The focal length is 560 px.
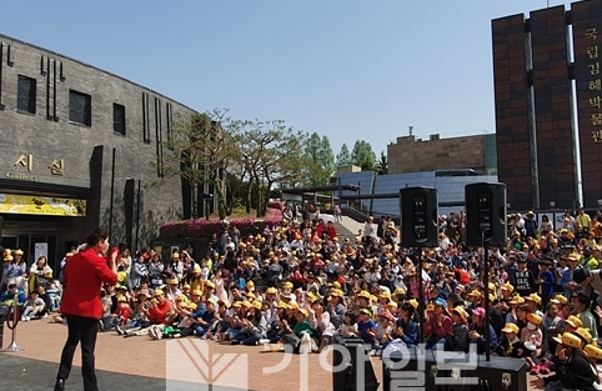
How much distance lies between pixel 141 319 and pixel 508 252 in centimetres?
907

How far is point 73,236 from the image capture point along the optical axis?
24669 mm

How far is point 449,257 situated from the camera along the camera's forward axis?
1512 centimetres

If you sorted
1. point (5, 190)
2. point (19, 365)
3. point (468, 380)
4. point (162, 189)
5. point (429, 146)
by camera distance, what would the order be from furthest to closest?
point (429, 146) > point (162, 189) > point (5, 190) > point (19, 365) > point (468, 380)

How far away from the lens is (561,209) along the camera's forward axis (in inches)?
948

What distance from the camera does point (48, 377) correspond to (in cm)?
752

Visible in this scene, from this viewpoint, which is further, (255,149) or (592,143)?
(255,149)

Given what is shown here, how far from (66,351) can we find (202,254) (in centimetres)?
1875

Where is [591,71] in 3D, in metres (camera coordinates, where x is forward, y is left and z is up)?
(24.22, -12.99, 5.53)

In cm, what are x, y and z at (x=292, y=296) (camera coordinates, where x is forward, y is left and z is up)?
(1192, 17, -215)

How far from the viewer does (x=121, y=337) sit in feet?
40.7

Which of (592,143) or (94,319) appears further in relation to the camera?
(592,143)

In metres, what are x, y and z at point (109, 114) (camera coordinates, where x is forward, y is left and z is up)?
(25.58, 8.73, 3.71)

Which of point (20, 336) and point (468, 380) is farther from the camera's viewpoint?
point (20, 336)

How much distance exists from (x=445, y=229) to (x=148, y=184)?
577 inches

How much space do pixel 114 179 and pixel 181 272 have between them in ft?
29.5

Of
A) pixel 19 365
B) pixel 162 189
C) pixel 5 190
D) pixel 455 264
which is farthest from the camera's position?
pixel 162 189

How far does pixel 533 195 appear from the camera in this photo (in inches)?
1019

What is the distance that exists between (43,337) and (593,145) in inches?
898

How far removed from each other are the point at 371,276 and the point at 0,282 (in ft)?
36.6

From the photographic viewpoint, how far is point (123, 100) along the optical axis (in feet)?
86.8

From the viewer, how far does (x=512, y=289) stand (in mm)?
10451

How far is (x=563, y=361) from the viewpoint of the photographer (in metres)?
6.76
